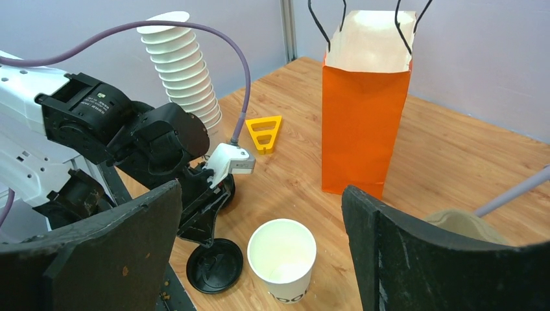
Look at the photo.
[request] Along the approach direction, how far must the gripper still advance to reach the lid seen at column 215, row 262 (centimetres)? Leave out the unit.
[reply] 7.4
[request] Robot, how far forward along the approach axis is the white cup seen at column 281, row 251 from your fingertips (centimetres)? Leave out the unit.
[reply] 5.6
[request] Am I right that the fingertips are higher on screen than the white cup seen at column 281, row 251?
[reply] yes
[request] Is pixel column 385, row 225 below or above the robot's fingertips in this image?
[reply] below
